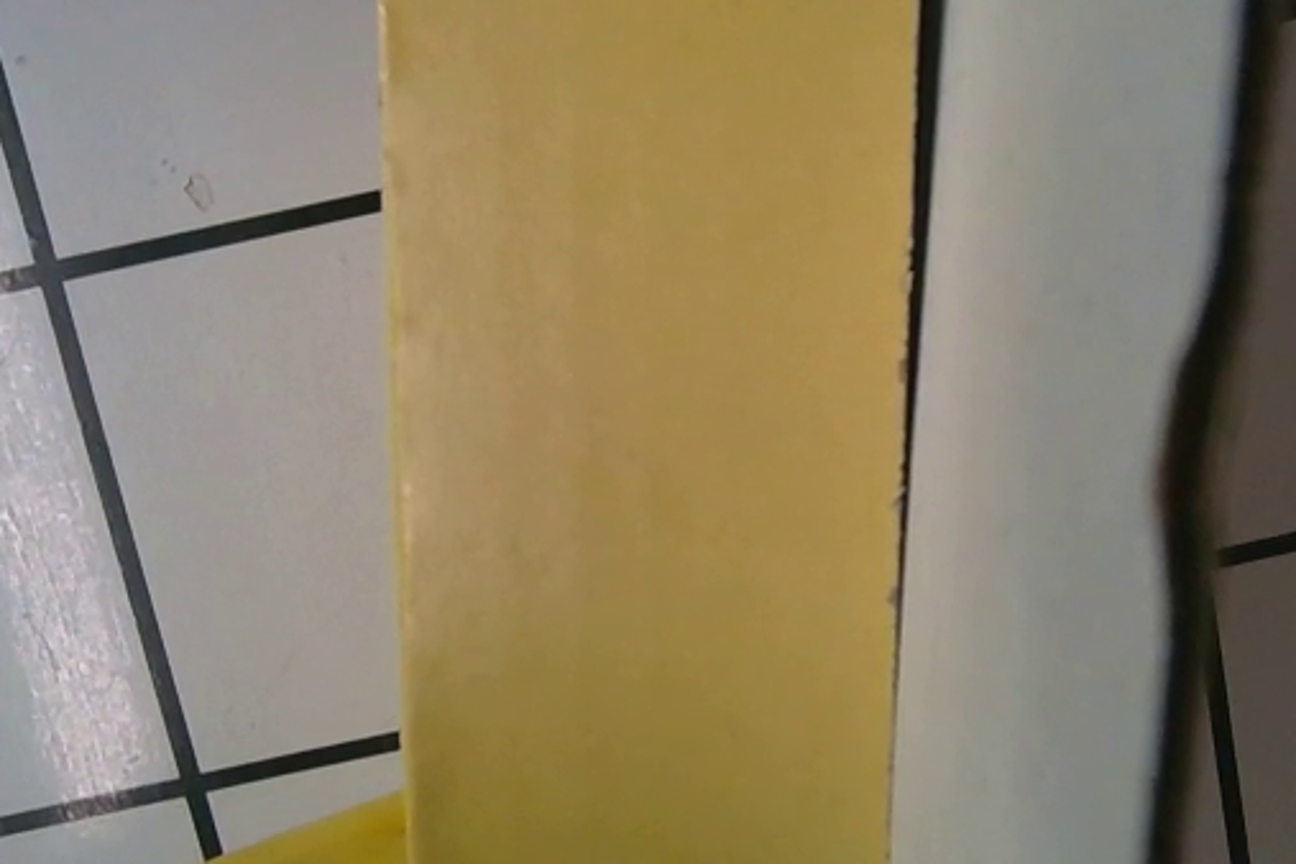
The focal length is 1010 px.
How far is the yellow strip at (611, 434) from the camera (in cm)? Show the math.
Physical span: about 2.9 cm
Edge pixels: (400, 434), (898, 434)
Apparent span = 898 - 400 = 498 px
Depth = focal length * physical span / apparent span = 1010 * 2.9 / 498 = 5.9 cm
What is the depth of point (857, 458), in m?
0.058
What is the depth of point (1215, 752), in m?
0.202
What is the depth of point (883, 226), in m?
0.056
